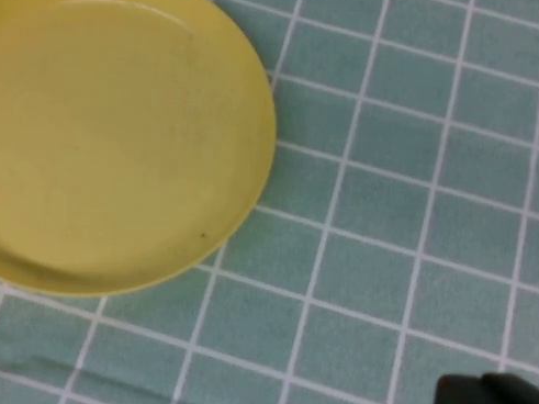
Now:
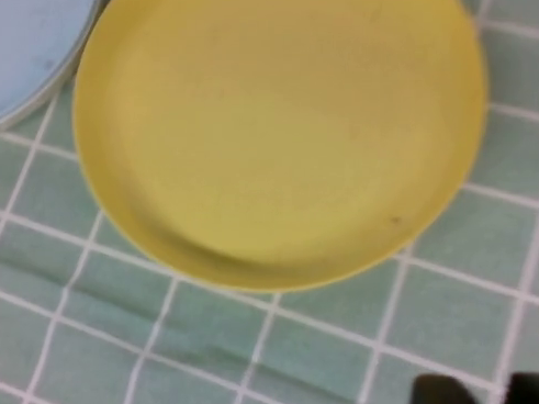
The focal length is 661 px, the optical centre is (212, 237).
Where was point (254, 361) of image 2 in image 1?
[78, 367]
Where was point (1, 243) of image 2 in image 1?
out of view
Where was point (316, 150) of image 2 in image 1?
[138, 175]
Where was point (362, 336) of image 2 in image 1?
[177, 339]
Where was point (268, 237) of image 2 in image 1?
[93, 252]
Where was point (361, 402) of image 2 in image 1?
[175, 397]
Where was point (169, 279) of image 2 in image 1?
out of view
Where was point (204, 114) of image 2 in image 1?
[34, 139]
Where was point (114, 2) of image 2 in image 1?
out of view
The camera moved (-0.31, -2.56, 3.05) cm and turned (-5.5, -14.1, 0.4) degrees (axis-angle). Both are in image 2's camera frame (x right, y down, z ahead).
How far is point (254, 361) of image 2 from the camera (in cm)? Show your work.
Same point in image 1: (78, 367)
Lens distortion: small
Without the rotation = (78, 367) rotated by (5.5, 14.1, -0.4) degrees = (244, 300)
Shift in y = 300 − 361 = -61 px
Pixels from centre = 300 − 237 = 63 px
Depth = (focal length × move down − pixels from centre × move ahead) ÷ shift = (661 × (-2.56) − 63 × 3.05) ÷ (-61) = (-1692.16 − 192.15) ÷ (-61) = -1884.31 ÷ (-61) = 30.9 cm
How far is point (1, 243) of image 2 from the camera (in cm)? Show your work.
Same point in image 1: out of view, so can't triangulate
Estimated depth ≈ 34.5 cm
